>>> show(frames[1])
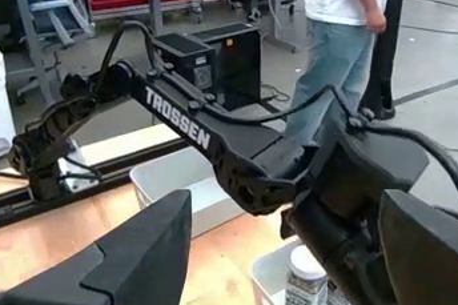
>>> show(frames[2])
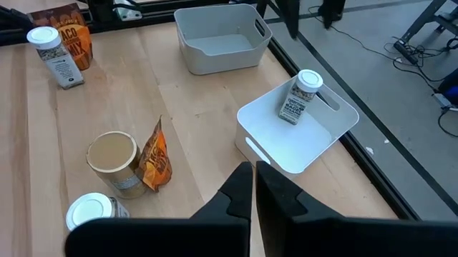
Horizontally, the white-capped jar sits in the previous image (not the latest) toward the right.
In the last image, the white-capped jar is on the right.
